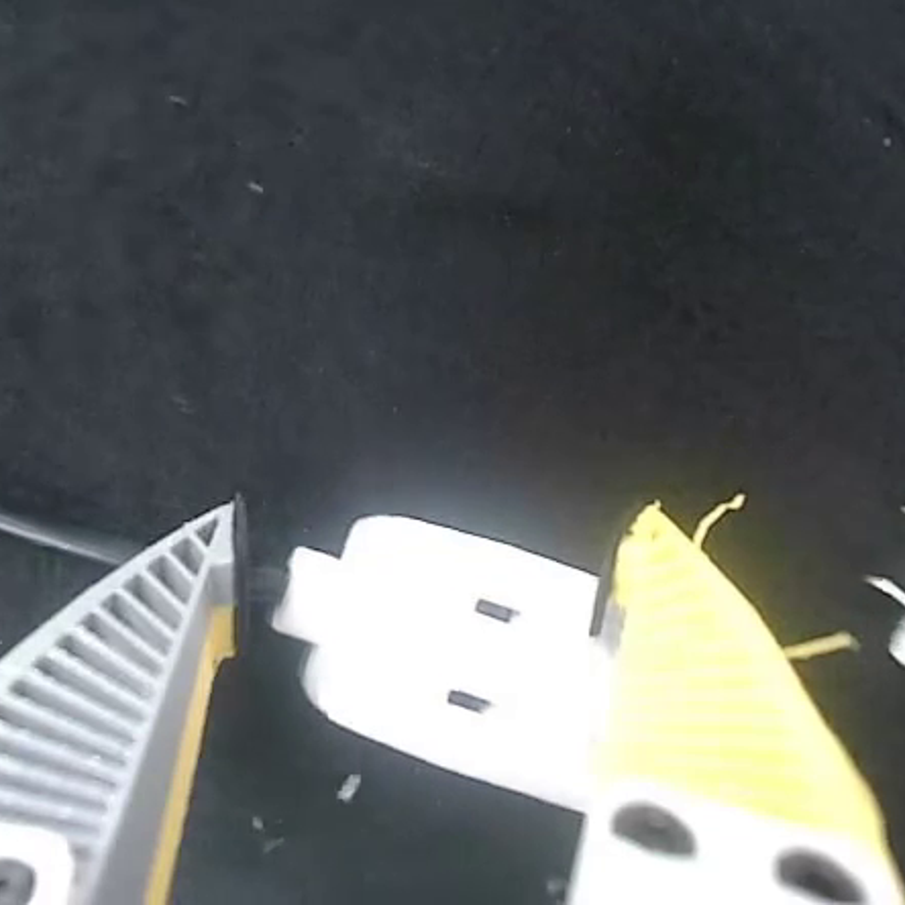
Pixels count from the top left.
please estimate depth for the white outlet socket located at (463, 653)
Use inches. 5.1 in.
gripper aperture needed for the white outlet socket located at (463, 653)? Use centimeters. 3.1 cm.
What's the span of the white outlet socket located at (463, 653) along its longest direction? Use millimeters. 43 mm.
